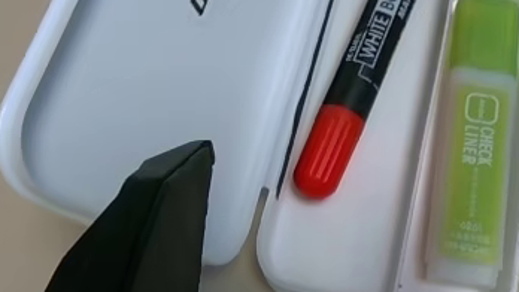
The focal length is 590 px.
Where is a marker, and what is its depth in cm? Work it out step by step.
Position in the image: (351, 97)
Edges: (346, 50), (386, 68)
Size in the image = sqrt((386 - 346)**2 + (68 - 50)**2) = 44 px
Actual size ~ 1.6 cm
Depth = focal length * actual size / size in the image = 590 * 1.6 / 44 = 21.5 cm
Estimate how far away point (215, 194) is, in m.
0.18
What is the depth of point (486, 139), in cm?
20.4
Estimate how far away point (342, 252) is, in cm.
19.9
